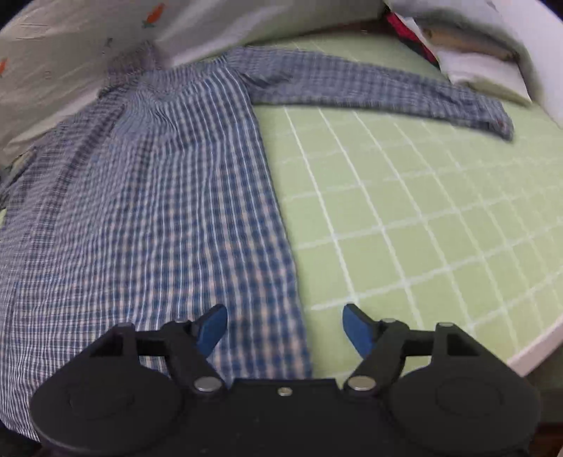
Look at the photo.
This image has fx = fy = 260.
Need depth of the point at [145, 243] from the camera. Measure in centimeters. 20.0
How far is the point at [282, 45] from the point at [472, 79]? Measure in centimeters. 36.9
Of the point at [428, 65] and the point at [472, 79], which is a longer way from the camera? point at [428, 65]
